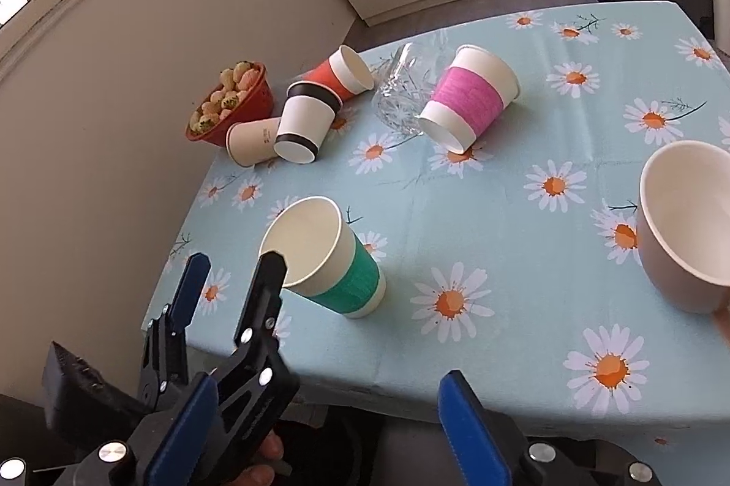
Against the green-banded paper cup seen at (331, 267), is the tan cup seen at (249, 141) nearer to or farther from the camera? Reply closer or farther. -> farther
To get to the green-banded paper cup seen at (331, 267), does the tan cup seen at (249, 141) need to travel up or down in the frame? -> down
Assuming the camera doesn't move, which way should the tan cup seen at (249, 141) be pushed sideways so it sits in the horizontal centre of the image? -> right
